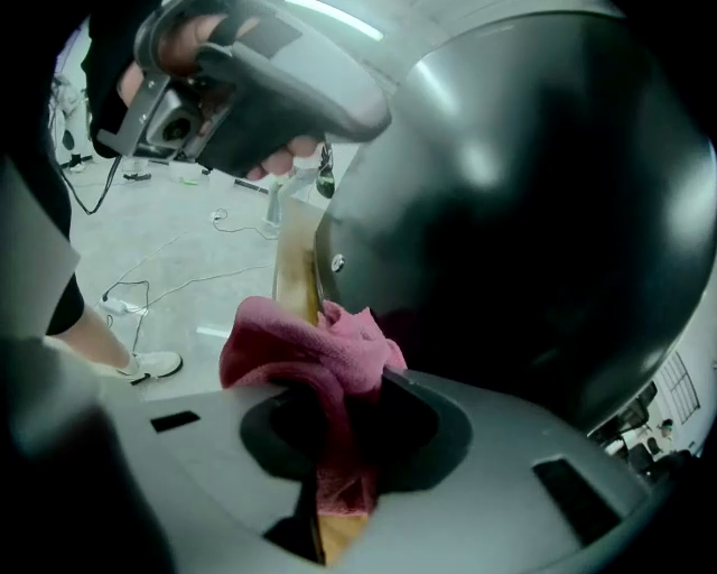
Query: I want the depth gap: how far behind the bunched cloth at pixel (318, 357) is the point at (197, 287)? Measure in inches. Digits only.
Result: 31.5
Query: Find the difference in distance from the camera, the point at (350, 148) versus the point at (307, 341). Measure in inches. Digits only.
Result: 96.2
Query: Does the point at (236, 206) sit beyond the 110 inches mark from the camera?
Result: No.
Query: How far do you reckon the bunched cloth at pixel (318, 357) is from the point at (350, 148)? Measure in inches. Digits only.
Result: 136.0
Query: Which sits further from the lens, the point at (217, 255) or the point at (295, 136)?
Result: point at (217, 255)
Query: In this picture, how far from the camera is the point at (223, 237)? Measure in inches. Digits only.
Result: 52.6
